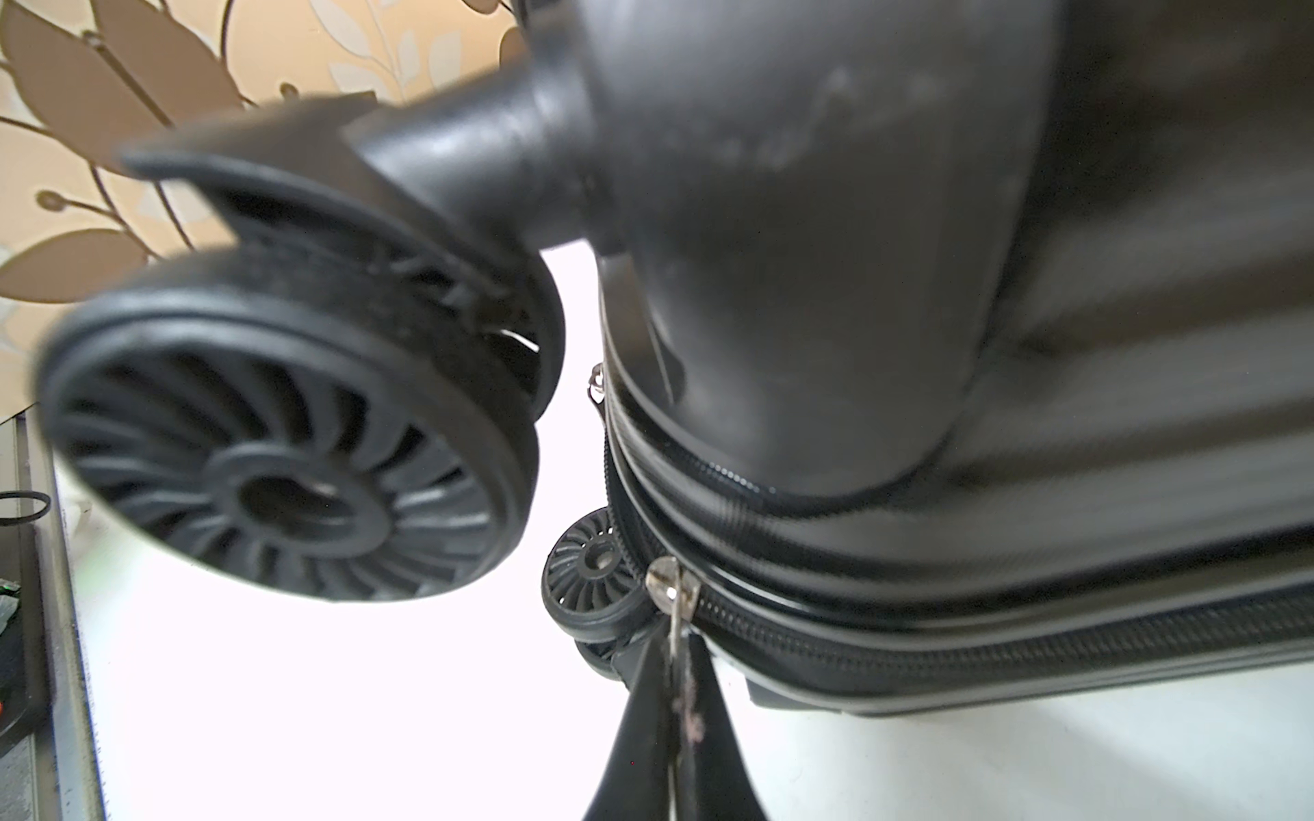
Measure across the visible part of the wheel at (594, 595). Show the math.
Actual size ≈ 4.9 cm
Edges: (564, 534), (616, 639)
Size in the image = sqrt((616 - 564)^2 + (639 - 534)^2) = 117 px
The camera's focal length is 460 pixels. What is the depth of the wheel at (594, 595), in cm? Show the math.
Distance = focal length * actual size / size in the image = 460 * 4.9 / 117 = 19.3 cm
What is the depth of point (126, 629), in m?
0.265
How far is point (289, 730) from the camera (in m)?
0.209
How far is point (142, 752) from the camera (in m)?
0.218
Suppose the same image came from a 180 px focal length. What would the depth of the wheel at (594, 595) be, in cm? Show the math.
Distance = focal length * actual size / size in the image = 180 * 4.9 / 117 = 7.5 cm
